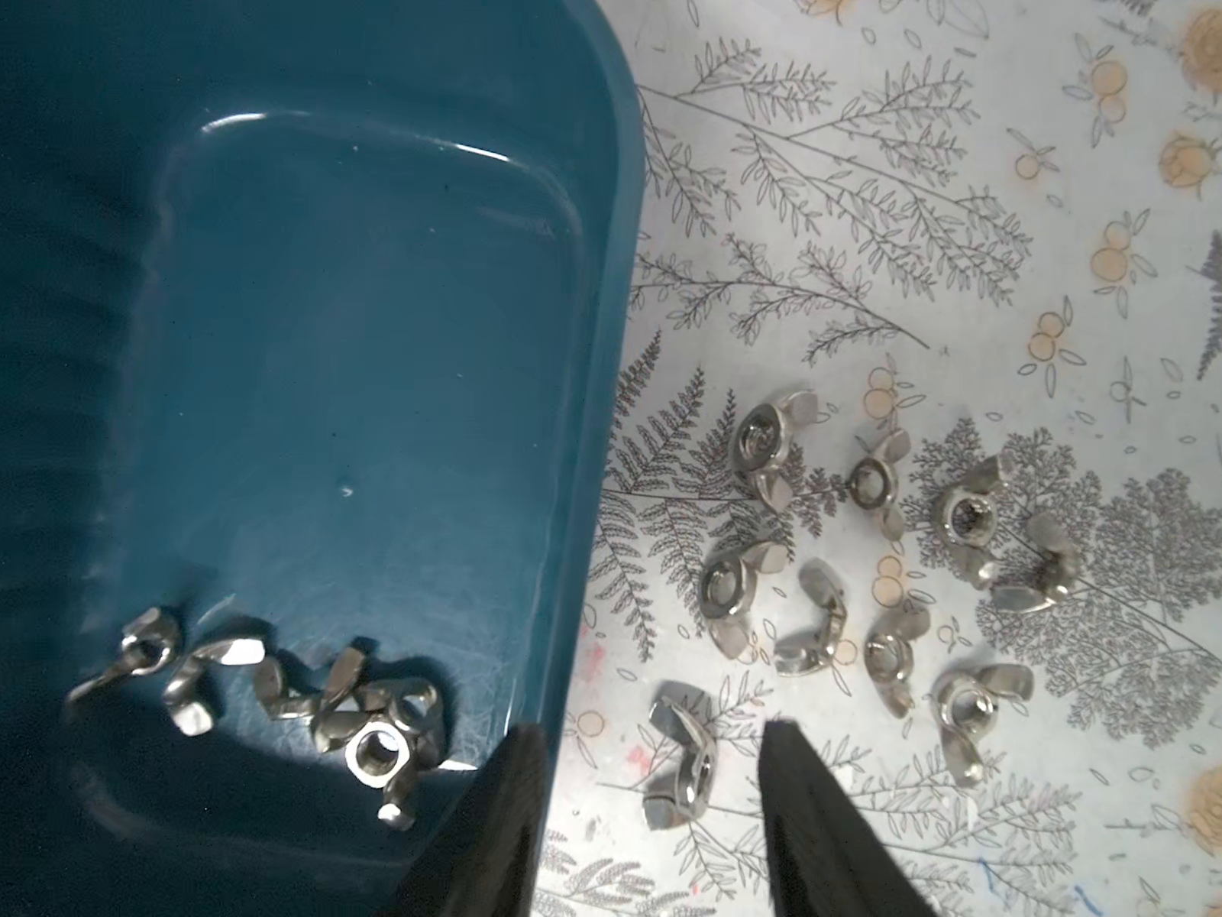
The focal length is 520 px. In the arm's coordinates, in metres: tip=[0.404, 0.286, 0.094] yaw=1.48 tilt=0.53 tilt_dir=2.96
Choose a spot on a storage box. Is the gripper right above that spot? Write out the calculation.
Storage box: pixel (361, 358)
Where the gripper would land: (642, 638)
Gap right in the picture ≈ -0.090 m
Gap up in the picture ≈ 0.084 m
Picture right, in the arm's axes = (cos(yaw), sin(yaw)) = (cos(1.48), sin(1.48)) = (0.091, 0.996)
Picture up, in the arm's axes = (-sin(yaw), cos(yaw)) = (-0.996, 0.091)
Move = gap right × picture right + gap up × picture up = -0.090 × (0.091, 0.996) + 0.084 × (-0.996, 0.091) = (-0.092, -0.082) m
Goal = tip + move = (0.404, 0.286) + (-0.092, -0.082) = (0.312, 0.204) m
Length of the move = √((-0.092)² + (-0.082)²) = 0.123 m
Lined up (within 0.02 m)? 0.123 ≥ 0.02, so no
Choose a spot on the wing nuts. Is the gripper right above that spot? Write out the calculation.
Wing nuts: pixel (369, 738)
Where the gripper would land: (642, 638)
Gap right in the picture ≈ -0.086 m
Gap up in the picture ≈ -0.028 m
Picture right, in the arm's axes = (cos(yaw), sin(yaw)) = (cos(1.48), sin(1.48)) = (0.091, 0.996)
Picture up, in the arm's axes = (-sin(yaw), cos(yaw)) = (-0.996, 0.091)
Move = gap right × picture right + gap up × picture up = -0.086 × (0.091, 0.996) + (-0.028) × (-0.996, 0.091) = (0.020, -0.088) m
Goal = tip + move = (0.404, 0.286) + (0.020, -0.088) = (0.424, 0.198) m
Length of the move = √(0.020² + (-0.088)²) = 0.090 m
Lined up (within 0.02 m)? 0.090 ≥ 0.02, so no
